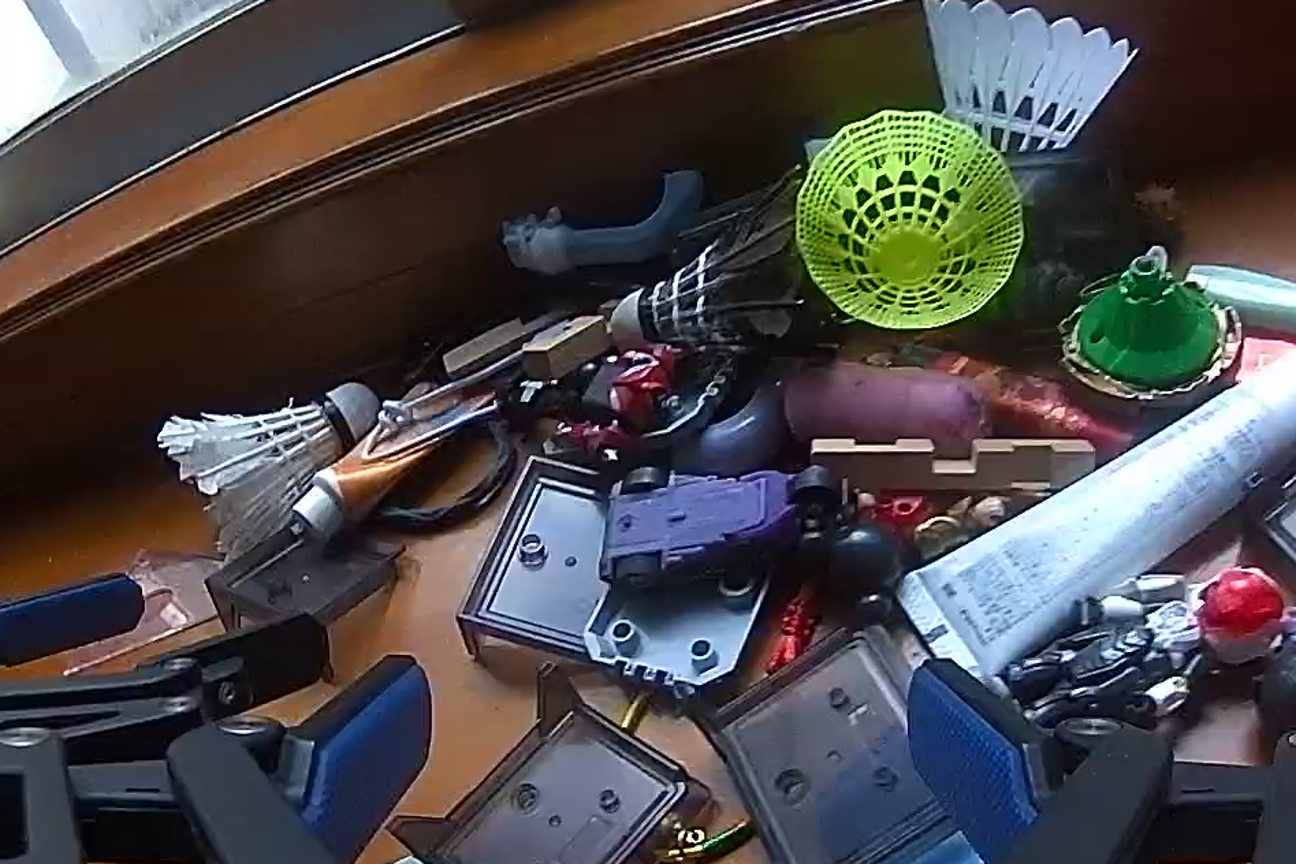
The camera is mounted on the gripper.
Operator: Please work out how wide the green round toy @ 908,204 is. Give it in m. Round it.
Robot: 0.06 m wide.
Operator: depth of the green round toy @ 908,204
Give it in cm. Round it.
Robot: Roughly 27 cm from the viewpoint.
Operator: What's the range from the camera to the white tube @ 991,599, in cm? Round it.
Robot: That's 24 cm.
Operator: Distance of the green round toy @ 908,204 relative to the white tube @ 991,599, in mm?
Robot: Just about 108 mm.
